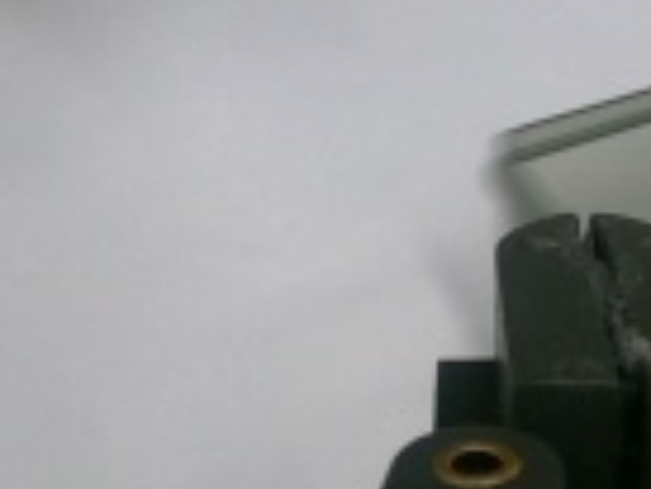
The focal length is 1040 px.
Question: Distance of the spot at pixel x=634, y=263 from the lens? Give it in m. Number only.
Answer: 0.097

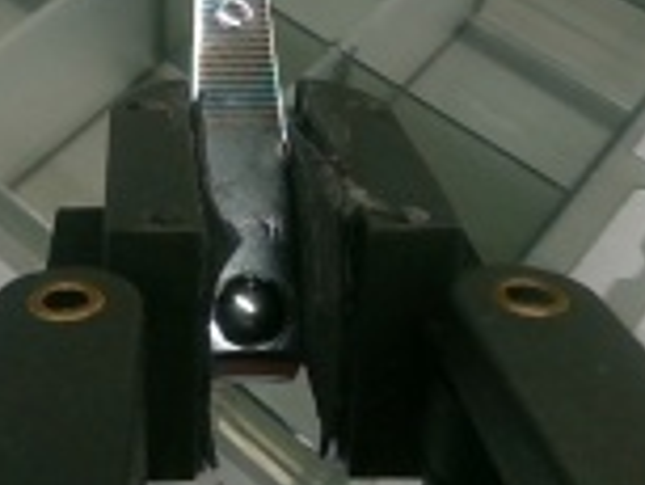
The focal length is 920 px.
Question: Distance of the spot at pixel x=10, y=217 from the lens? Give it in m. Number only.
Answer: 0.150

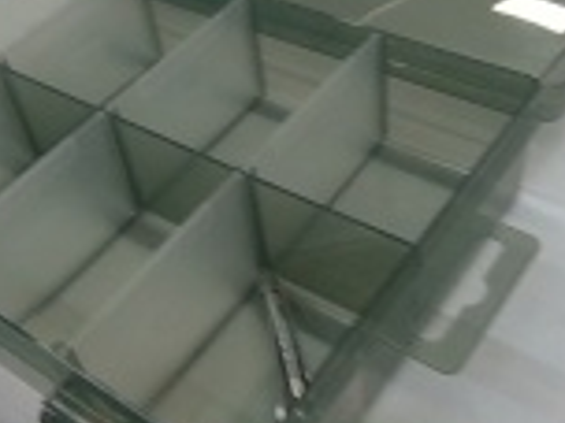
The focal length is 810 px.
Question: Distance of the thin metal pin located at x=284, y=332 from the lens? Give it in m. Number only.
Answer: 0.214

